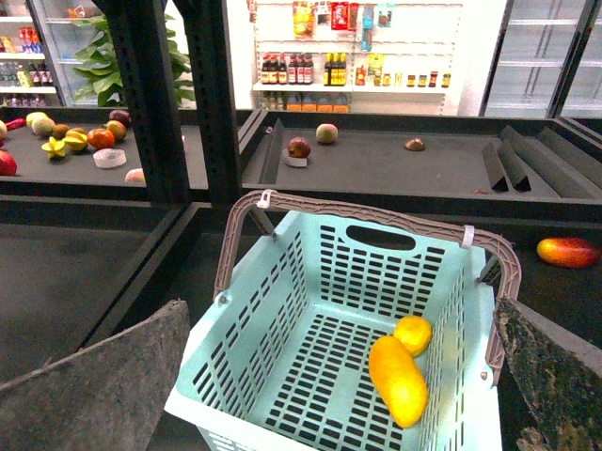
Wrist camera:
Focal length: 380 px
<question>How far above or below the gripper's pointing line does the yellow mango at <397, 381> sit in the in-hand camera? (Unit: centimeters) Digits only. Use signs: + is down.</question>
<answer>35</answer>
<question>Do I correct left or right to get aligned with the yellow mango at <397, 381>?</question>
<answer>right</answer>
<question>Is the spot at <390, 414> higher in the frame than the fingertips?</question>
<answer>no</answer>
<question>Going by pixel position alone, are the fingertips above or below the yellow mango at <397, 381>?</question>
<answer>above</answer>
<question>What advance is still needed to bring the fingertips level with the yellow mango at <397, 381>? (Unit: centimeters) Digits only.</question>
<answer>25</answer>
